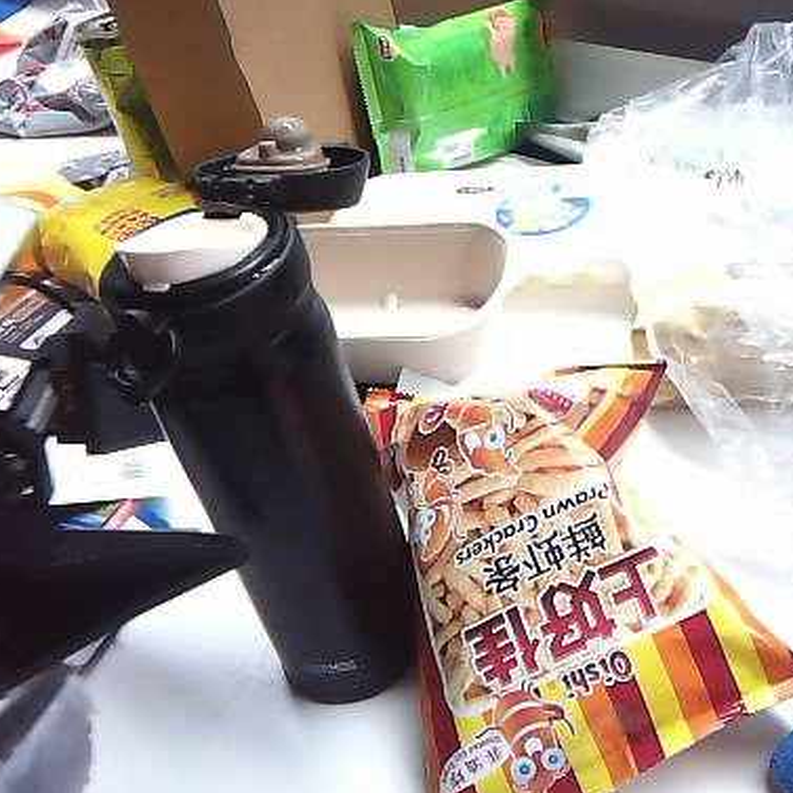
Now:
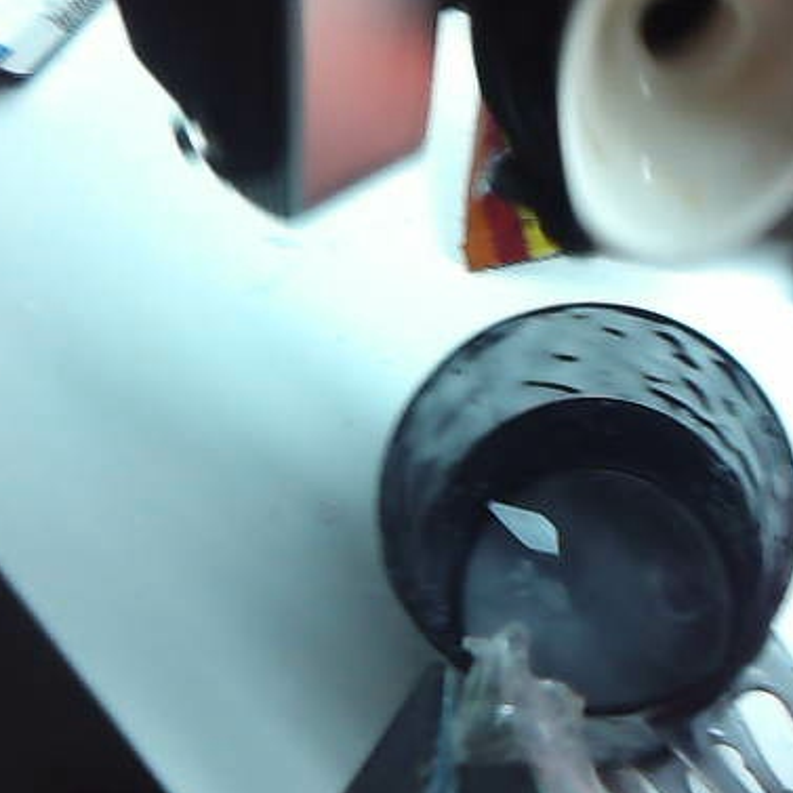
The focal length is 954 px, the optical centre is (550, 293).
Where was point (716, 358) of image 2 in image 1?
out of view
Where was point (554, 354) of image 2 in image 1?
out of view
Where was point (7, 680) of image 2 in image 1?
out of view
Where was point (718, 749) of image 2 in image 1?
out of view
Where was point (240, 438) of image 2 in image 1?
out of view
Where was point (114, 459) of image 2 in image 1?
out of view
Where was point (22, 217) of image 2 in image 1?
out of view
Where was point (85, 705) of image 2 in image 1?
out of view
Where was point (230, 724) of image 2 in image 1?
out of view
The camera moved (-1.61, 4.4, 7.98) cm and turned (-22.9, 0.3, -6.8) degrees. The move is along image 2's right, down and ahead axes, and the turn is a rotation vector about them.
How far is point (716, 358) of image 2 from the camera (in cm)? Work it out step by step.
Match in image 1: out of view, so can't triangulate
Depth by eye ≈ 18.3 cm
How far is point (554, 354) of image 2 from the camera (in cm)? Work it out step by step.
Match in image 1: out of view, so can't triangulate
Depth by eye ≈ 20.3 cm
